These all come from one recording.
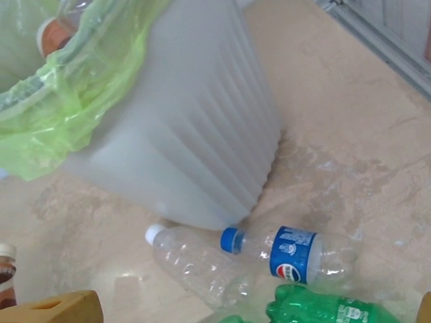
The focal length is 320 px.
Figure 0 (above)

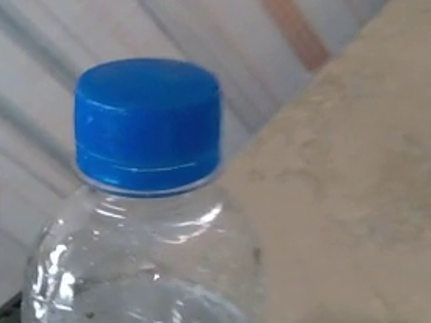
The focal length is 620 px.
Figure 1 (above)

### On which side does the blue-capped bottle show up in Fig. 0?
Right.

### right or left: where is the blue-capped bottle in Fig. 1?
Left.

